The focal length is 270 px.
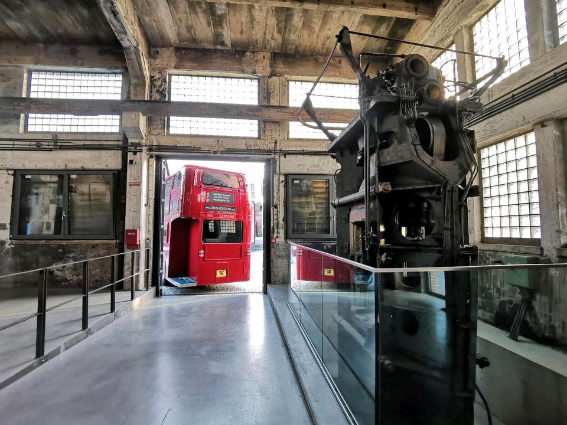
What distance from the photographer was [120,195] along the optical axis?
5.62 metres

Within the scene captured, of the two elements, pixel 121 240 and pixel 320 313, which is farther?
pixel 121 240

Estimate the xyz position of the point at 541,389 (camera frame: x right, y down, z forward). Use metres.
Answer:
(2.38, 1.64, 2.50)

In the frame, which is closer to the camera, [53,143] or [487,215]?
[487,215]

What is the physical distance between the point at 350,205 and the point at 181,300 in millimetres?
4039

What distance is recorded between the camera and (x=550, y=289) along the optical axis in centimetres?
304

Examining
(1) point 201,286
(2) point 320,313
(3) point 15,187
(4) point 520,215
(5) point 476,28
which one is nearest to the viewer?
(2) point 320,313

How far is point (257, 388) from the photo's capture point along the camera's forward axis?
2.37 m

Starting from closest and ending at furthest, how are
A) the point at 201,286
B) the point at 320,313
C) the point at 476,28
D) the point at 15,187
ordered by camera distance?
the point at 320,313
the point at 476,28
the point at 15,187
the point at 201,286

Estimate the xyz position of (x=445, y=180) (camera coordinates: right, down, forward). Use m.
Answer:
(1.27, -0.25, 2.12)

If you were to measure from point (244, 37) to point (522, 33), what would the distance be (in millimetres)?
4813

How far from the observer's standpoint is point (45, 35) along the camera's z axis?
5559 mm

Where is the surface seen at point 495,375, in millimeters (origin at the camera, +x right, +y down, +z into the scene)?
(1883, 1447, 2408)

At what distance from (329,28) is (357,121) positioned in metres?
3.97

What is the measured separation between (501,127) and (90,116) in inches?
295

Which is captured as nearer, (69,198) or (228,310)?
(228,310)

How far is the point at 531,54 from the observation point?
3355 millimetres

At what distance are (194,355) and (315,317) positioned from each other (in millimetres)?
1401

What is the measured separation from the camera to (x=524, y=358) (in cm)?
263

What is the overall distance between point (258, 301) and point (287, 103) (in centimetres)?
446

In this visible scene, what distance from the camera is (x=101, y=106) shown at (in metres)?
4.96

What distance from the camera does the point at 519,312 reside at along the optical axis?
244cm

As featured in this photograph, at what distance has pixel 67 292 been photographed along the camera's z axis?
5.24m
